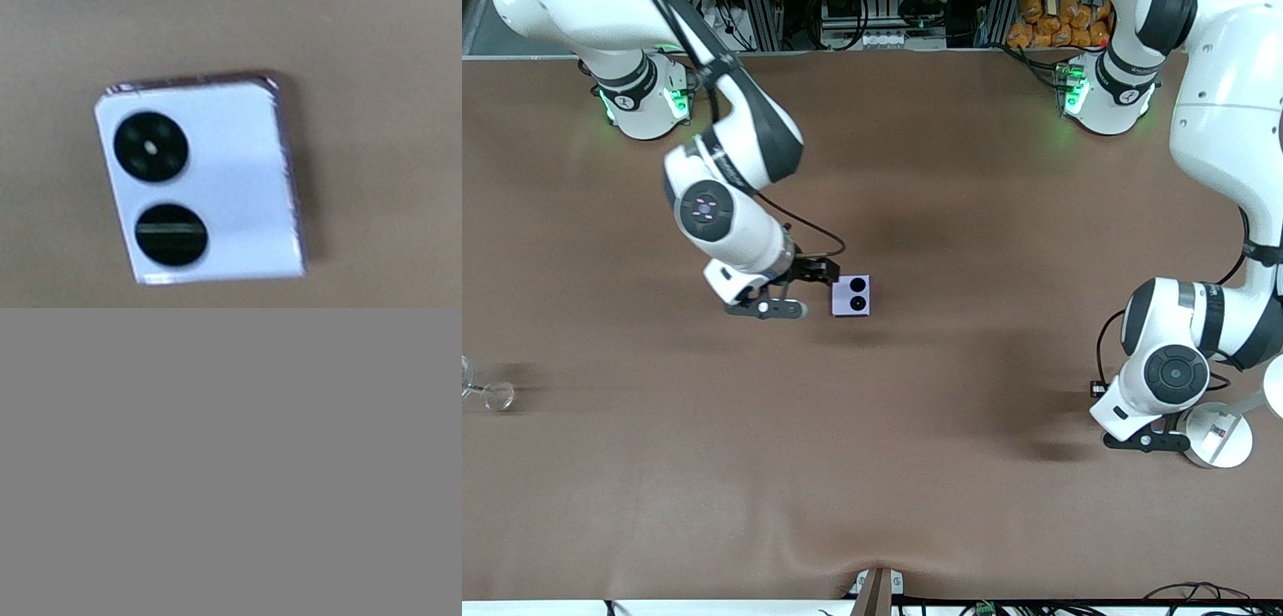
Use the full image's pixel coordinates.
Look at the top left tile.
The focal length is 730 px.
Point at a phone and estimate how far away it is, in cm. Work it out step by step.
Location: (199, 175)
Edge pixels: (113, 196), (289, 167)
Size in pixels = √((289 - 113)² + (196 - 167)²) = 178 px
True size ≈ 7.4 cm
Distance from the camera = focal length · true size / size in pixels = 730 · 7.4 / 178 = 30.3 cm
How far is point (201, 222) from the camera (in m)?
0.292
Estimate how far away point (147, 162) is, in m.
0.286
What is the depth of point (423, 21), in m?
0.271
